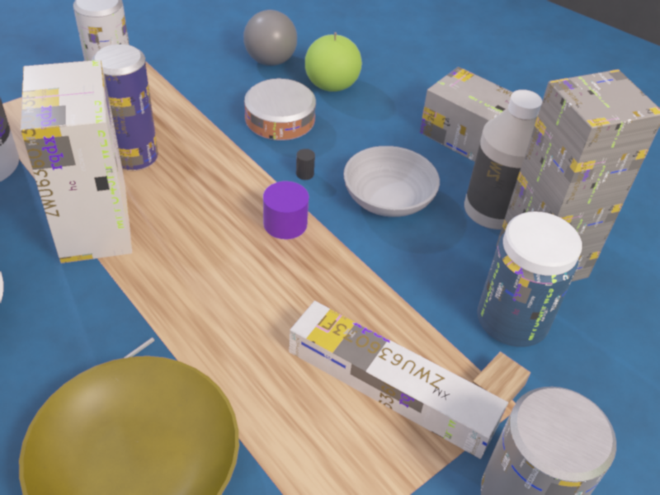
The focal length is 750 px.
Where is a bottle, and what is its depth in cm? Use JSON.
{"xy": [501, 160], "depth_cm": 74.9}
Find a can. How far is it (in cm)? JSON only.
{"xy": [129, 105], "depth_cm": 77.5}
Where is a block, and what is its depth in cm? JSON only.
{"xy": [502, 378], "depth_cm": 65.6}
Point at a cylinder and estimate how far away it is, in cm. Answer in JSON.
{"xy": [285, 209], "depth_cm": 75.7}
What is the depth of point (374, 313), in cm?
72.3
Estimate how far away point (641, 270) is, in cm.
78.4
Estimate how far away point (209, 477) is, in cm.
58.5
